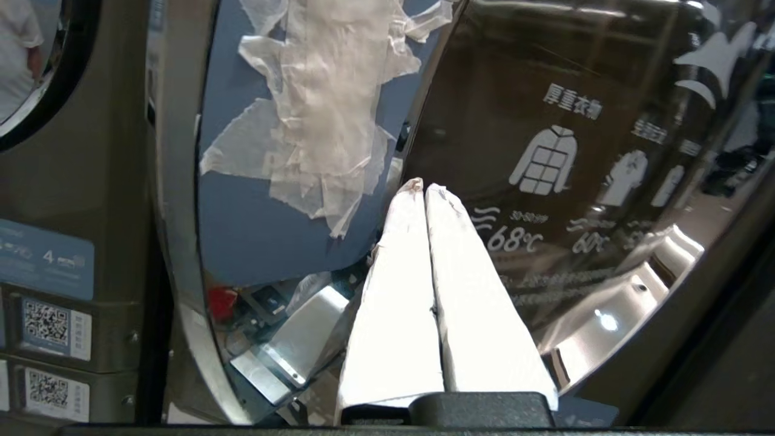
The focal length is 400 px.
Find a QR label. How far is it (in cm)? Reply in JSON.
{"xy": [55, 394], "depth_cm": 60.7}
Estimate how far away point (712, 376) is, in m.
0.513
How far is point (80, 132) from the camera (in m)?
0.465
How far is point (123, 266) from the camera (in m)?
0.536
